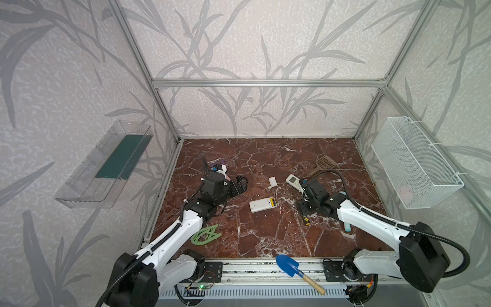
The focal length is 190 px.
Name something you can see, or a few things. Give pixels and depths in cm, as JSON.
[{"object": "blue shovel wooden handle", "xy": [290, 265], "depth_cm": 76.8}]
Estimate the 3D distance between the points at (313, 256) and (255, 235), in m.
0.264
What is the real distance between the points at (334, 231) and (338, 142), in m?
0.591
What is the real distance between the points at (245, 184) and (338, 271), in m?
0.508
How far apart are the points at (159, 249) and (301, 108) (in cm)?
97.9
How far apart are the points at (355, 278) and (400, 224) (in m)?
0.340
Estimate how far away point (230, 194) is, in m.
0.733
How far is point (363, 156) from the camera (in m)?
1.210
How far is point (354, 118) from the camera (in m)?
1.185
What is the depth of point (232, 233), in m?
0.859
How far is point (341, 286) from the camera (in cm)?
72.6
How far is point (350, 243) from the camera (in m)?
0.834
